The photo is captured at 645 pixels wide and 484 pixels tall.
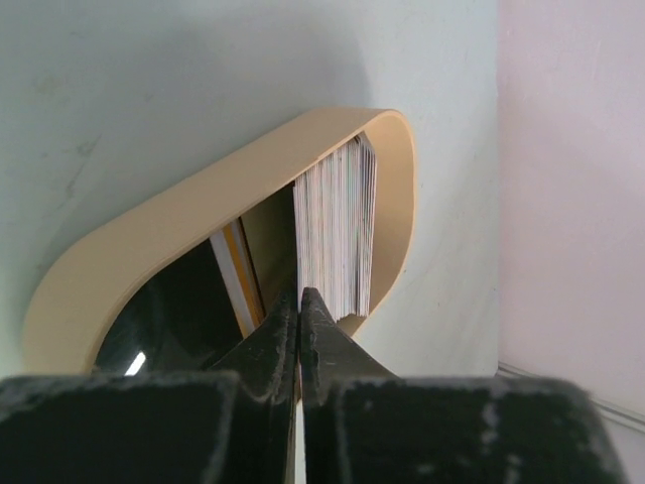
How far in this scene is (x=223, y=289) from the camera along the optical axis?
0.173 metres

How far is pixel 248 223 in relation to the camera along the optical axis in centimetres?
18.9

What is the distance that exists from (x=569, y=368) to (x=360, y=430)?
3.269ft

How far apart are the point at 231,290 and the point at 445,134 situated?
0.877ft

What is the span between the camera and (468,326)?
63.1cm

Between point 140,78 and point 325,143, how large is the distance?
6.8cm

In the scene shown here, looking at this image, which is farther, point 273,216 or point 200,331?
point 273,216

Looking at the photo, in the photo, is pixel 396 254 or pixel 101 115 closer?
pixel 101 115

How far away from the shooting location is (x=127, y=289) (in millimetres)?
106

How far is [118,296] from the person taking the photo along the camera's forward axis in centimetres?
10.5

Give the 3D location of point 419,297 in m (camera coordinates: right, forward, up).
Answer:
(0.093, 0.421, -0.054)

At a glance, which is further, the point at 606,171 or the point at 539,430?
the point at 606,171

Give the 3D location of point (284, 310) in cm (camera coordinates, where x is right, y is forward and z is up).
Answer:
(-1.0, 11.8, -1.9)

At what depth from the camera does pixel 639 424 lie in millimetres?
890

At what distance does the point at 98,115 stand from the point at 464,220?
0.416 metres

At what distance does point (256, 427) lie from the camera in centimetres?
4.5

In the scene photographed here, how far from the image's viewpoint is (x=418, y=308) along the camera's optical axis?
42.8 centimetres
